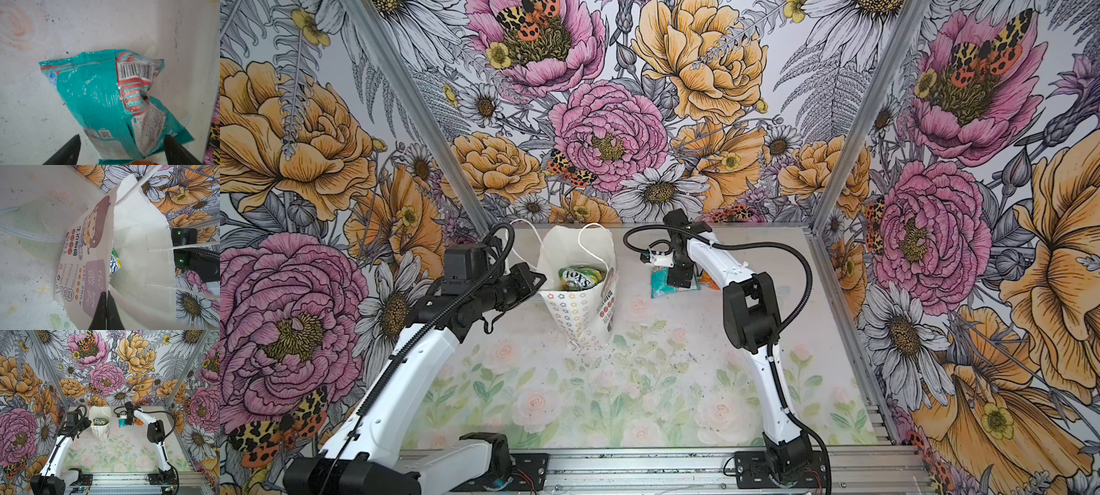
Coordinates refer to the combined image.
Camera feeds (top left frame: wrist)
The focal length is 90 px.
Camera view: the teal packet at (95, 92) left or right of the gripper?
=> left
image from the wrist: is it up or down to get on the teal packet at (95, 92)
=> up
